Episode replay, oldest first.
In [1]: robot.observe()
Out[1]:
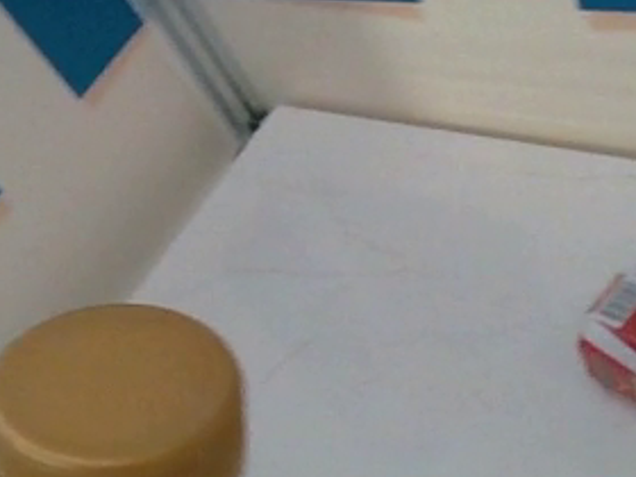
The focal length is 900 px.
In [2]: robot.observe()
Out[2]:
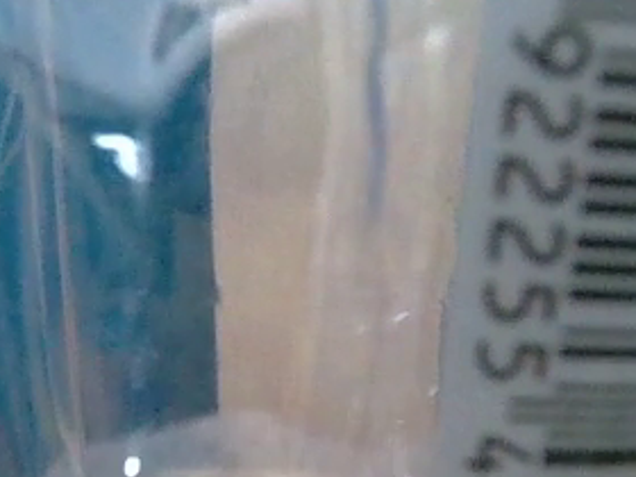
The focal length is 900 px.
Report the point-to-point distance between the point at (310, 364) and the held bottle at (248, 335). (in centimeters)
approx. 1.2 centimetres

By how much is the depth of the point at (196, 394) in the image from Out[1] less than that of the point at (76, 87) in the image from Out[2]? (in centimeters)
3.4 centimetres

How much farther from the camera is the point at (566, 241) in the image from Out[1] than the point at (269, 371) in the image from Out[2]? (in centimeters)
47.5 centimetres

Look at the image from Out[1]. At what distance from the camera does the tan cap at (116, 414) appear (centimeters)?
approx. 12.9 centimetres

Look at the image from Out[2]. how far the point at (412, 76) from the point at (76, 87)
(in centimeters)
approx. 6.2 centimetres

